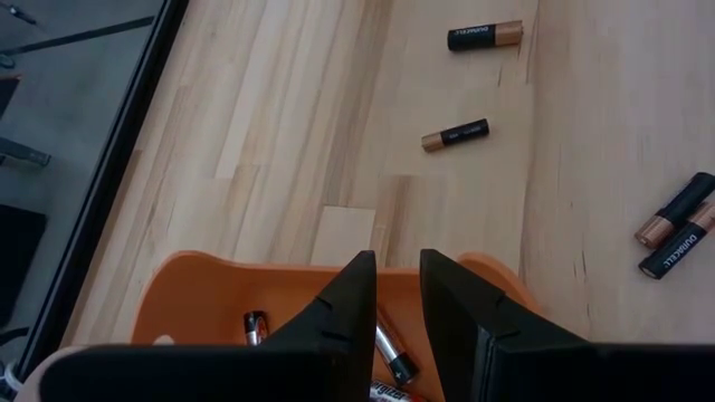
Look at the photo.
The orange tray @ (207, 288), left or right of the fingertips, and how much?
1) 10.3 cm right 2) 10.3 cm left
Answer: 2
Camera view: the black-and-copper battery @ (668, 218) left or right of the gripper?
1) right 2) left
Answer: 1
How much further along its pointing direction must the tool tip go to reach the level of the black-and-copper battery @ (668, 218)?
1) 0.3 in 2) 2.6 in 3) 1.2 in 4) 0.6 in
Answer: 2
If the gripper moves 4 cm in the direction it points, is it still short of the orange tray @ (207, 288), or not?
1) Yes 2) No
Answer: 1
